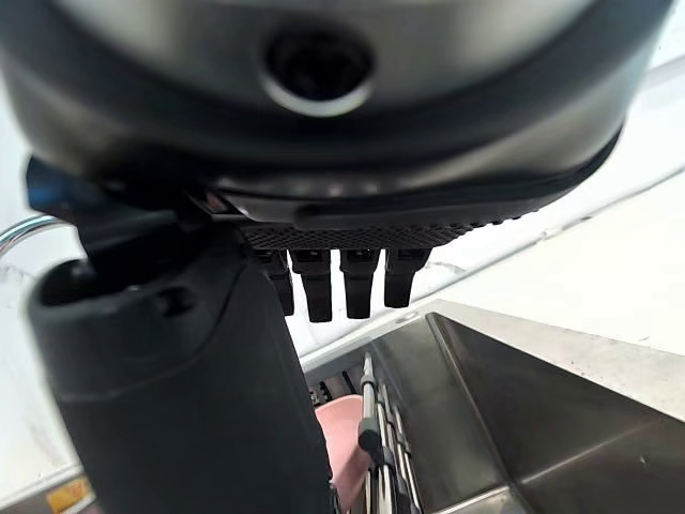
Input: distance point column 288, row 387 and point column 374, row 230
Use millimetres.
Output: 40 mm
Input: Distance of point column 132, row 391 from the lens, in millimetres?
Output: 50 mm
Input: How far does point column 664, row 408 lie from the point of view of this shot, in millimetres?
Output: 78 mm
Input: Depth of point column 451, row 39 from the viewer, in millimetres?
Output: 43 mm
